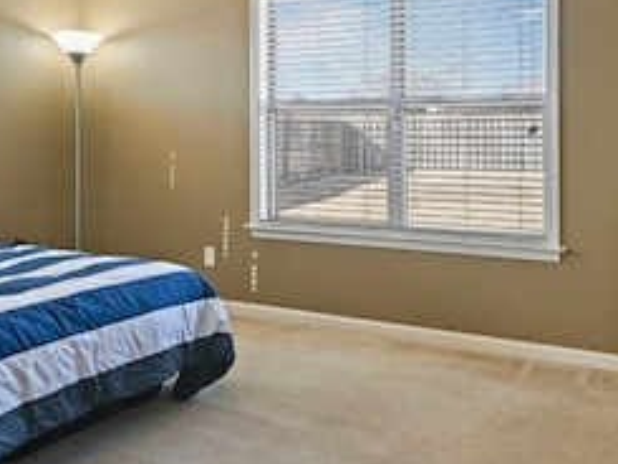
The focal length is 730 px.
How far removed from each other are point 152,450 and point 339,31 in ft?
8.34

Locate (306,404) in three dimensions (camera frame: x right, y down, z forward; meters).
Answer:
(0.01, 0.72, 3.27)

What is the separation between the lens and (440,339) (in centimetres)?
407

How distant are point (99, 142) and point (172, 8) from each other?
1111mm

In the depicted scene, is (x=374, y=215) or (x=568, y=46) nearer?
(x=568, y=46)

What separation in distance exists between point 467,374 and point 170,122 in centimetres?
262

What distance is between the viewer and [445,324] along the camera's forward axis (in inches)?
160

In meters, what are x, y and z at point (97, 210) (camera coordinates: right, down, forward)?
(-1.47, -0.18, 5.38)

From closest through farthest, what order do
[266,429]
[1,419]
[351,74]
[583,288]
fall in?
[1,419] < [266,429] < [583,288] < [351,74]

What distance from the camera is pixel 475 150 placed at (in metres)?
3.90

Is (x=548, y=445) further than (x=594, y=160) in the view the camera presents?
No

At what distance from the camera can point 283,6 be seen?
14.6 feet

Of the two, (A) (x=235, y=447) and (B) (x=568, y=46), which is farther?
(B) (x=568, y=46)

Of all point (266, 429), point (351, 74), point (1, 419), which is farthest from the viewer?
point (351, 74)

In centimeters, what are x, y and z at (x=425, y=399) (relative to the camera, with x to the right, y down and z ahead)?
(52, 72, 329)

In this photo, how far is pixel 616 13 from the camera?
3.35m

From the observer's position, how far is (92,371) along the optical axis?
109 inches

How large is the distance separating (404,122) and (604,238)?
1.27 meters

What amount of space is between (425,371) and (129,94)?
2.84 m

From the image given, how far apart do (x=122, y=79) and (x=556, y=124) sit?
3.02 metres

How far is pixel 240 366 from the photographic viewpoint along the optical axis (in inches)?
149

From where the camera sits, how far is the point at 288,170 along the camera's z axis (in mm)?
4591

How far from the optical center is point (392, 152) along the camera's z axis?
13.7 ft
